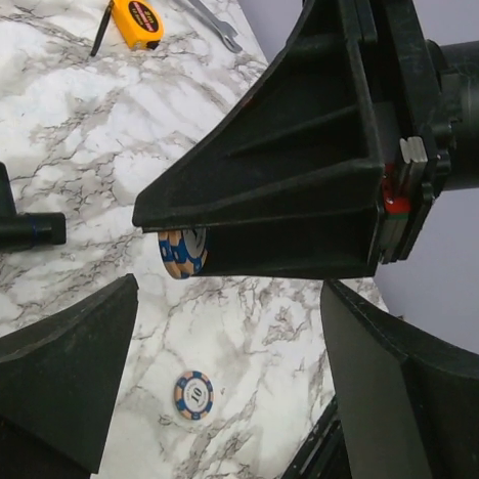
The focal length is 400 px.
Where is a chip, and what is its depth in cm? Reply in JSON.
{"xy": [193, 387], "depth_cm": 35.0}
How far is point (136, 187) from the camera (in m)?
0.386
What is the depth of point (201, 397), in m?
0.351
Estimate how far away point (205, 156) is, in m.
0.136
